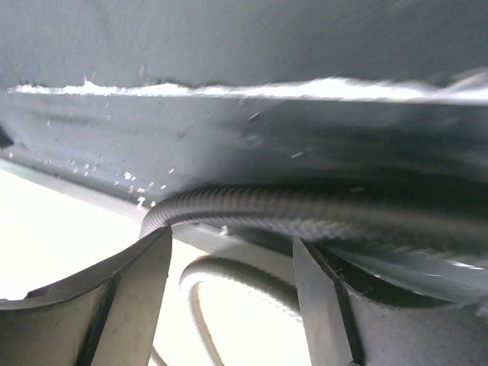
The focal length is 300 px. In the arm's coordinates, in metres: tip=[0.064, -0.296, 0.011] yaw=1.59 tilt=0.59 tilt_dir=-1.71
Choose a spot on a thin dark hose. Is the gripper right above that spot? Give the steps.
Thin dark hose: at (252, 280)
Where the gripper would land: (240, 225)
Gap right in the picture ≈ 0.018 m
Gap up in the picture ≈ -0.016 m
Picture right, in the arm's axes = (cos(yaw), sin(yaw)) = (cos(1.59), sin(1.59)) = (-0.019, 1.000)
Picture up, in the arm's axes = (-sin(yaw), cos(yaw)) = (-1.000, -0.019)
Move = gap right × picture right + gap up × picture up = 0.018 × (-0.019, 1.000) + (-0.016) × (-1.000, -0.019) = (0.016, 0.018) m
Goal = tip + move = (0.064, -0.296) + (0.016, 0.018) = (0.080, -0.278) m
Distance to move = √(0.016² + 0.018²) = 0.024 m
Lined up (within 0.02 m)? 0.024 ≥ 0.02, so no
